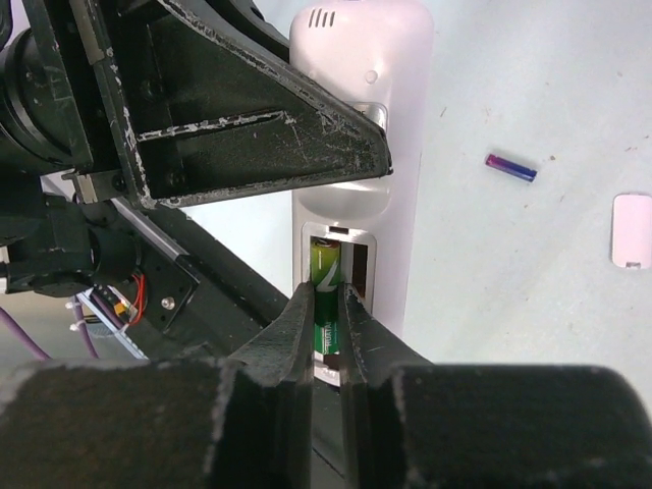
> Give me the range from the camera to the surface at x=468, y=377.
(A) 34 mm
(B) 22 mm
A
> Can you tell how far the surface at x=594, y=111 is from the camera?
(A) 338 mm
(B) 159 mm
A
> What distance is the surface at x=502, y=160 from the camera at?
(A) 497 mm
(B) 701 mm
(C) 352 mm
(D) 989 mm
C
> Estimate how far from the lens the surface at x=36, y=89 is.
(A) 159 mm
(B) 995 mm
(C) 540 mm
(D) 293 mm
A
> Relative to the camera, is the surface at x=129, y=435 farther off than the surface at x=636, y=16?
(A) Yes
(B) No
B
